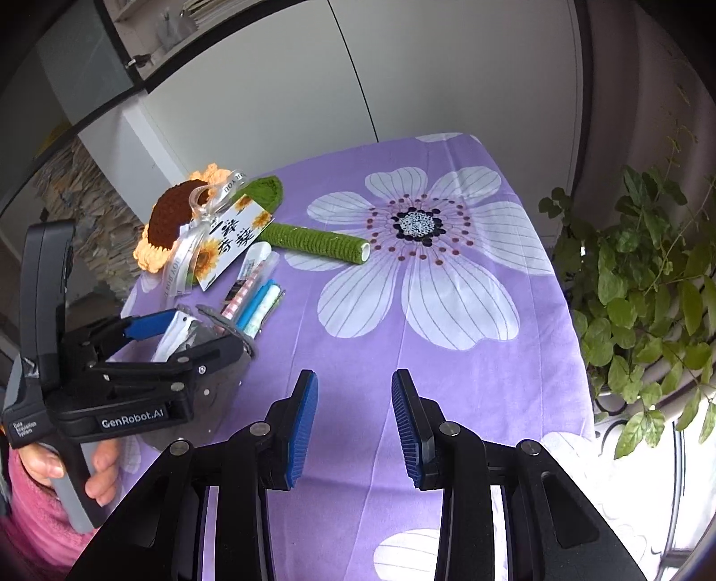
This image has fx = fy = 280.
**In this picture, how far from the camera is the spot at pixel x=156, y=216?**
roughly 318 mm

**Let me check the distance from the spot at pixel x=484, y=220 to the spot at pixel x=424, y=98.**
roughly 431 mm

**What depth would a depth sensor at the camera report for the spot at pixel x=484, y=220?**
roughly 227 mm

**Which object, the spot at pixel x=152, y=401 or the spot at pixel x=424, y=98, has more distance to the camera?**
the spot at pixel x=424, y=98

**What is the distance between the camera and the spot at pixel x=337, y=391?**
roughly 179 mm

**Where along the depth axis is the spot at pixel x=173, y=137, counting from the camera?**
roughly 517 mm

**Depth of the spot at pixel x=215, y=151 from the viewer?**
roughly 570 mm

**Find the distance between the spot at pixel x=173, y=137 and the spot at pixel x=215, y=151.**
roughly 141 mm

